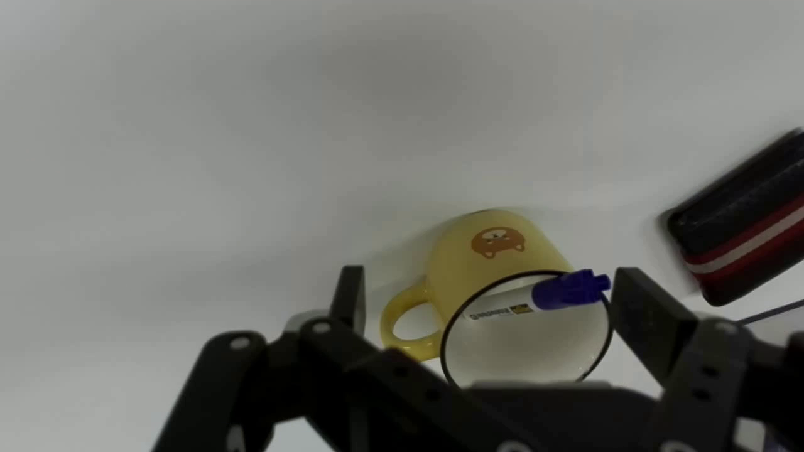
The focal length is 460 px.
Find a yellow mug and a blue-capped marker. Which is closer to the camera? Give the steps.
Yellow mug: pixel (492, 247), depth: about 25.9 cm
Blue-capped marker: pixel (573, 289), depth: about 21.1 cm
Comparison: 21.1 < 25.9
Closer to the camera: blue-capped marker
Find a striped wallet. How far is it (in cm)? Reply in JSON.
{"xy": [735, 228], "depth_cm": 30.6}
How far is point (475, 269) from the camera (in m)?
0.248
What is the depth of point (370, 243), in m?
0.307
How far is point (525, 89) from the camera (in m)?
0.269
